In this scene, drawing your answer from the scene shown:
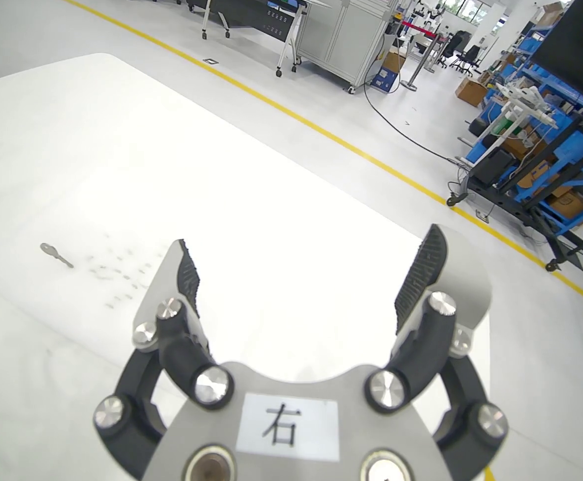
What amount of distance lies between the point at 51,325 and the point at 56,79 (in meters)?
0.503

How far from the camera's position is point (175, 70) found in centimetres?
186.6

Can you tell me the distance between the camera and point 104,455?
0.187 metres

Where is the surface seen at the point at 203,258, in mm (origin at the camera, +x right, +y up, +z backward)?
(-111, -22, -303)

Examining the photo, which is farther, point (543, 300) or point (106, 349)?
point (543, 300)

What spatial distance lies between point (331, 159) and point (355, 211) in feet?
4.823

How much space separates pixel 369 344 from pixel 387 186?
5.538 feet

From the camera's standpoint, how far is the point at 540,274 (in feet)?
5.336

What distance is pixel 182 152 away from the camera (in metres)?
0.394

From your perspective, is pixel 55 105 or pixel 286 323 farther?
pixel 55 105

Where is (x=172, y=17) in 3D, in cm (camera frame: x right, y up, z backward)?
(-146.7, 274.5, -256.5)

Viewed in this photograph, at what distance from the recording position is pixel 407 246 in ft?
1.366

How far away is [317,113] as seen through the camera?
212.8cm

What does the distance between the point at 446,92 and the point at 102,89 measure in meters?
5.393

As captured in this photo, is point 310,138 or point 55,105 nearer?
point 55,105

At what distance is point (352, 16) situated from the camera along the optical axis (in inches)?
88.85

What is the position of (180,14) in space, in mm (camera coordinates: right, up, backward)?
(-1450, 2953, -2716)

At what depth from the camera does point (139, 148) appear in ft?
1.221

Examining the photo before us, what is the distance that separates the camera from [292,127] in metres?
1.866

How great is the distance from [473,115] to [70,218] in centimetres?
514.4

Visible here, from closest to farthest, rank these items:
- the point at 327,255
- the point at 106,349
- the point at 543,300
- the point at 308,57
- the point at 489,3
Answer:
the point at 106,349
the point at 327,255
the point at 543,300
the point at 308,57
the point at 489,3

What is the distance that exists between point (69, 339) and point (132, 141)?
310 mm

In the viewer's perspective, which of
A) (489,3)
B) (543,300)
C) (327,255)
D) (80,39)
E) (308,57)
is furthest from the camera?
(489,3)
